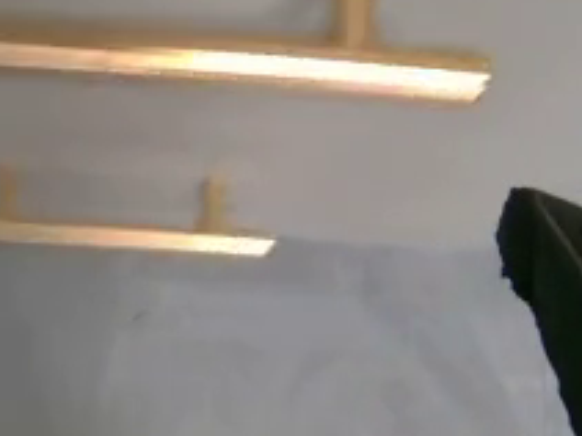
Q1. Range to the point at column 103, row 335? A rough figure will do.
A1. About 548 millimetres.

Q2. distance from camera to the point at column 161, row 373? A rough figure will do.
A2. 548 millimetres or so.

Q3. What's the camera depth reading for the point at column 354, row 426? A rough figure will do.
A3. Close to 561 millimetres.

Q4. Find the depth of the point at column 544, row 420. A rough figure will do.
A4. Depth: 589 millimetres.

Q5. Quick sanity check: the point at column 304, row 423 more than 990 millimetres out from the camera? Answer yes or no.
A5. No.

Q6. does the point at column 147, row 382 exceed 1000 millimetres in distance from the camera
Answer yes or no.
A6. No.

